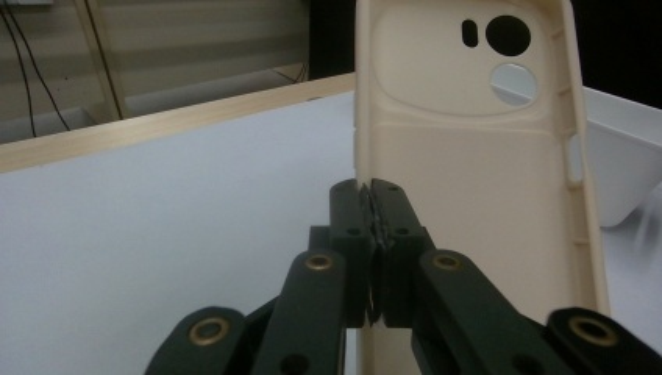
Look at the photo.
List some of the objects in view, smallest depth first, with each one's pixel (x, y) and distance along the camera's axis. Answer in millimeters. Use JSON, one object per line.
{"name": "white plastic container", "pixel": [491, 180], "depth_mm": 120}
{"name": "white plastic container", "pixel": [625, 136], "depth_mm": 272}

